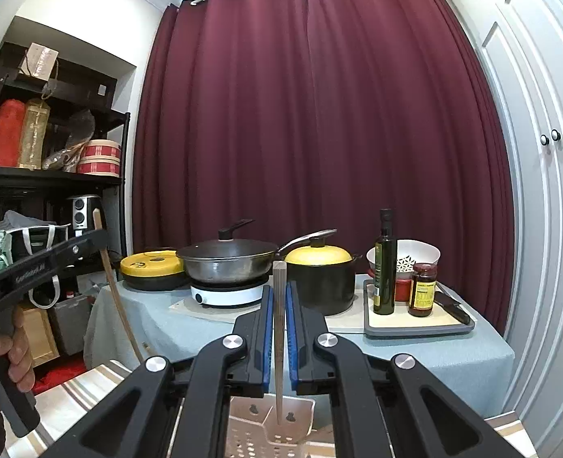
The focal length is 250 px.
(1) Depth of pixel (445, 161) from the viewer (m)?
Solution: 0.790 metres
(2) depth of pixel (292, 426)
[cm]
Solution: 28.5 centimetres
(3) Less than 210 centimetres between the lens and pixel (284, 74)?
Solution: Yes
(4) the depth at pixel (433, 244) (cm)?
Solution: 84.8 centimetres
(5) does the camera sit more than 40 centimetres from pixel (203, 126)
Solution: Yes
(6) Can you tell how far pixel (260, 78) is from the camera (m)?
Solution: 0.992 metres
